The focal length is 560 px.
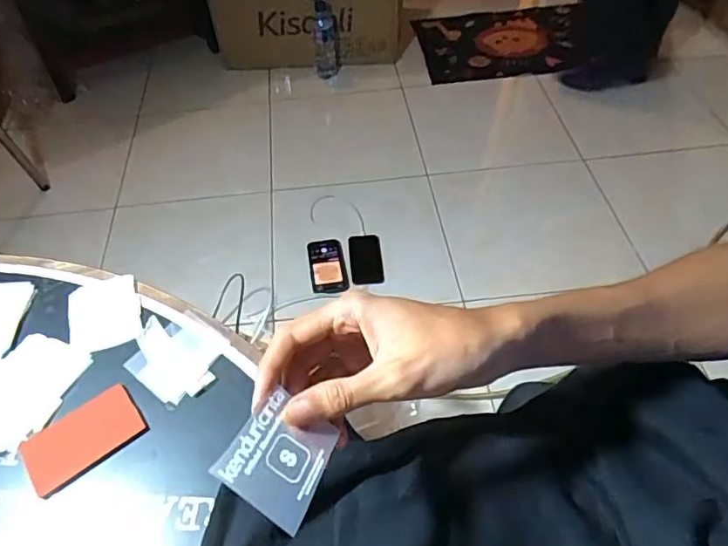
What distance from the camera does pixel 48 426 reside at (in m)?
0.425

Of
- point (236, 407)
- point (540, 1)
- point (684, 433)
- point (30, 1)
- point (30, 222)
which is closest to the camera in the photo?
point (684, 433)

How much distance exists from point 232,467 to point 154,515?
15.9 centimetres

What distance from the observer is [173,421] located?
1.411 feet

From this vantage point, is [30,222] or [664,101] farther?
[664,101]

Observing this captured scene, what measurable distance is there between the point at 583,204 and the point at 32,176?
1395 millimetres

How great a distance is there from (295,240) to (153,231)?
36.1 centimetres

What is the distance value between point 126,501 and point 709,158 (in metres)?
1.512

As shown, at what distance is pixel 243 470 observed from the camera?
28.1cm

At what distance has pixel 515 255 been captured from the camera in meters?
1.350

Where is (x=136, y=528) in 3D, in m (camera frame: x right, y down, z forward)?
(-0.161, 0.180, 0.387)

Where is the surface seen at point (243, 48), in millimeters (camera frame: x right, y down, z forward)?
(-360, -669, 1637)

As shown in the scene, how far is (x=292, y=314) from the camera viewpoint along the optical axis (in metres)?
1.174

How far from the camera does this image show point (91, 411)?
43.2cm

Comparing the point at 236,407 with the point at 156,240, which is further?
the point at 156,240

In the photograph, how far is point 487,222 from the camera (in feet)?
4.469

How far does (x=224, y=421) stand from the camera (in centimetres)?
43.3

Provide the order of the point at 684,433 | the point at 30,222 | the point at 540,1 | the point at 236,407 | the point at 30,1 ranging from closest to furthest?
the point at 684,433, the point at 236,407, the point at 30,222, the point at 30,1, the point at 540,1

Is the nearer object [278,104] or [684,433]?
[684,433]

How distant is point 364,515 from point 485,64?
1562mm

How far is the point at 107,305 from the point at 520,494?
379 millimetres

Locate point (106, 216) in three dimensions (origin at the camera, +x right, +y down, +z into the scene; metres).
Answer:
(-0.667, -0.146, 1.406)

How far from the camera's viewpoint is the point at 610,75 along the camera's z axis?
163.9 centimetres
